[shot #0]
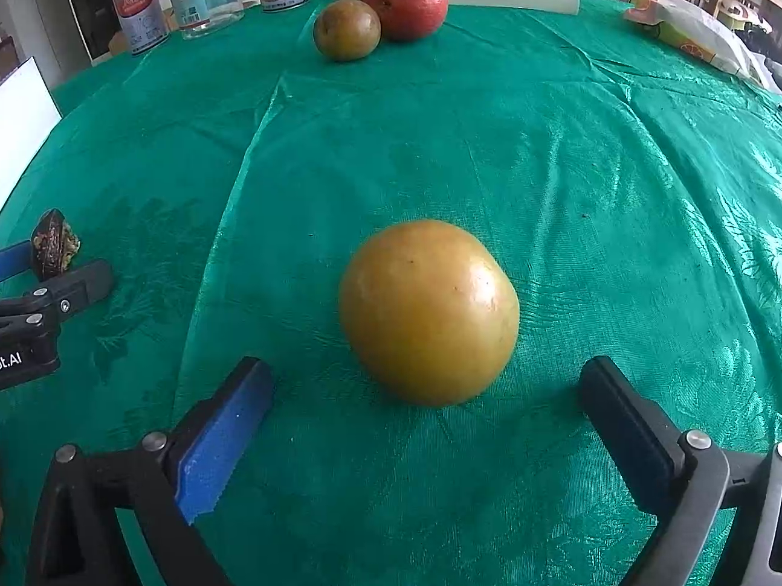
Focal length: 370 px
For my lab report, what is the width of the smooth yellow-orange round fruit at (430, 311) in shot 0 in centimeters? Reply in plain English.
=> The width of the smooth yellow-orange round fruit at (430, 311) in shot 0 is 4.0 cm.
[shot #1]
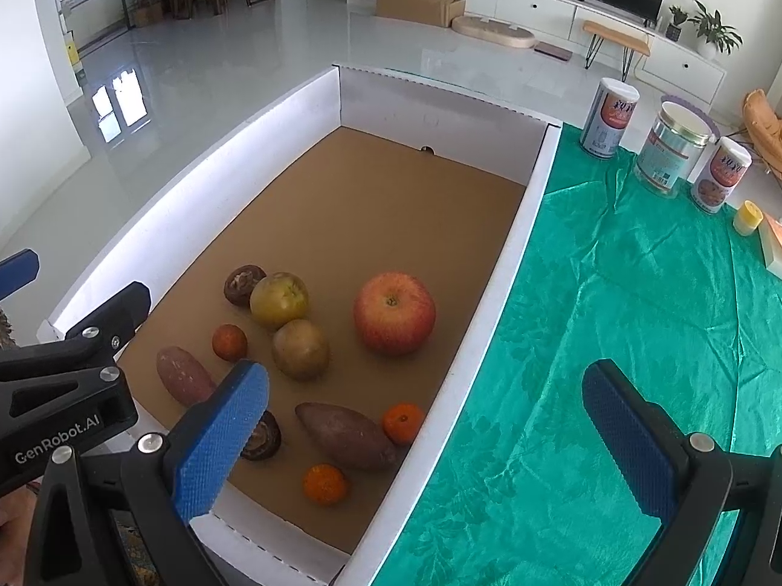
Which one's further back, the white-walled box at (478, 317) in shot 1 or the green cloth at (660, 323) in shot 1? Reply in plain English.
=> Of the white-walled box at (478, 317) in shot 1 and the green cloth at (660, 323) in shot 1, the one with the larger depth is the green cloth.
